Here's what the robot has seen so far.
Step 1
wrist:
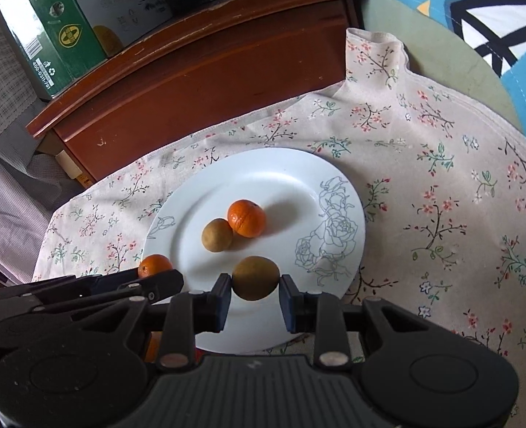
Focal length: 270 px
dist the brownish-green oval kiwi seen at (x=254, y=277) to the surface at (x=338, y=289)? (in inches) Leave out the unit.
2.8

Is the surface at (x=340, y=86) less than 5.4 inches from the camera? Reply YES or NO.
NO.

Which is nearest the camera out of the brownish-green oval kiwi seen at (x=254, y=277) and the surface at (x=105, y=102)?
brownish-green oval kiwi seen at (x=254, y=277)

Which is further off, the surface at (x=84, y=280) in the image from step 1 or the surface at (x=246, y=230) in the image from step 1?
surface at (x=246, y=230) in the image from step 1

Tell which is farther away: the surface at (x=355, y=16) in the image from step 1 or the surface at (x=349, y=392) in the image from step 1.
surface at (x=355, y=16) in the image from step 1

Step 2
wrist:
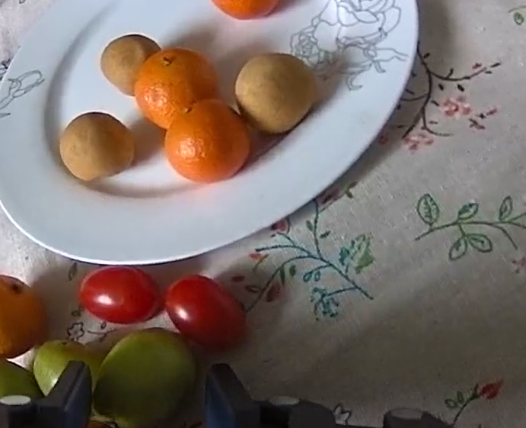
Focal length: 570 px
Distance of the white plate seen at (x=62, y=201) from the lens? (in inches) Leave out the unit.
8.5

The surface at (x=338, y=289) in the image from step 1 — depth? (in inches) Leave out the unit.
6.8

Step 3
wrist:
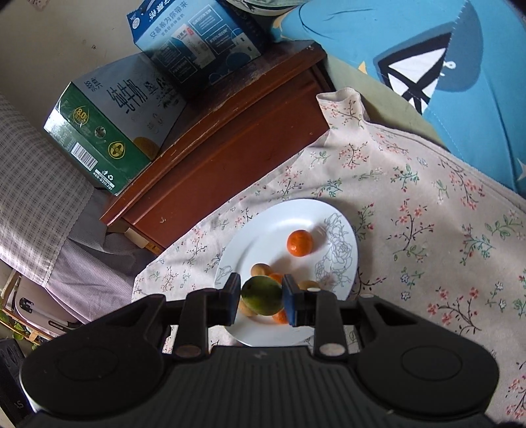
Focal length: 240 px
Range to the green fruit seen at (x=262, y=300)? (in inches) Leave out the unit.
5.5

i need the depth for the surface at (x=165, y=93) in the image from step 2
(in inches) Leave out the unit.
8.0

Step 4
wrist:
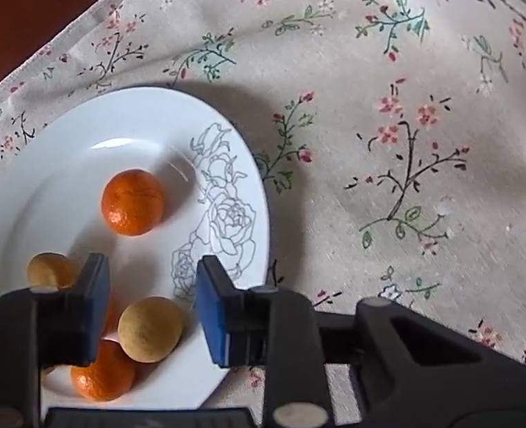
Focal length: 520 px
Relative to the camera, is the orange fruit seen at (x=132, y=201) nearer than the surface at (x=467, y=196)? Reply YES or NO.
NO.

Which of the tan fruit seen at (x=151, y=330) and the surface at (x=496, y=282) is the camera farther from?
tan fruit seen at (x=151, y=330)

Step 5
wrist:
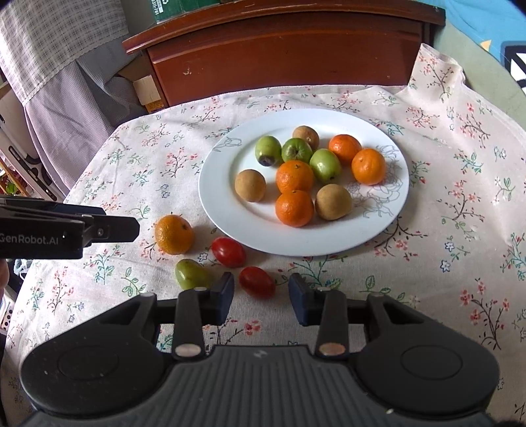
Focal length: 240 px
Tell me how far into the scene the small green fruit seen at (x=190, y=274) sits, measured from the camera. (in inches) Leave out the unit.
6.5

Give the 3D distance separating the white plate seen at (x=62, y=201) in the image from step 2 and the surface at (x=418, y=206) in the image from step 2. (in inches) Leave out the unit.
5.4

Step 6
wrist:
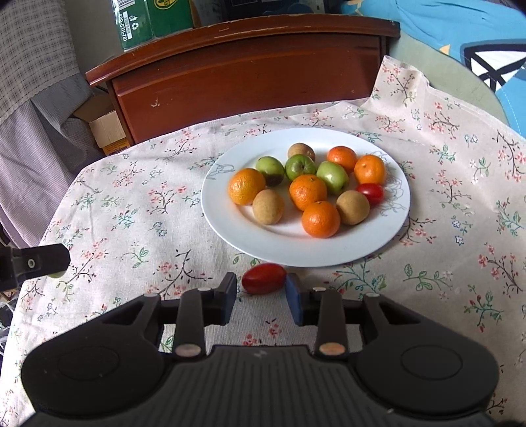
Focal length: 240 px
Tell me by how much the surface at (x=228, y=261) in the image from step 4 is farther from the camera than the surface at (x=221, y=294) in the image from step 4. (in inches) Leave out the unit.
4.7

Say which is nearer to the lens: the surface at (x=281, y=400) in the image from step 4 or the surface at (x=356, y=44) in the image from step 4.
surface at (x=281, y=400) in the image from step 4

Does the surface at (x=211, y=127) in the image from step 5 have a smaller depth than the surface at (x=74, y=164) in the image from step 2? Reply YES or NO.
NO.

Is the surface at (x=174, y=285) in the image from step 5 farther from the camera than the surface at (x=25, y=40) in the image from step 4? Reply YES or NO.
NO.

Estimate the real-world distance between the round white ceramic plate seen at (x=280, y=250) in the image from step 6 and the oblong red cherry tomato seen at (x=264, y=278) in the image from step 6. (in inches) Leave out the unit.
1.1

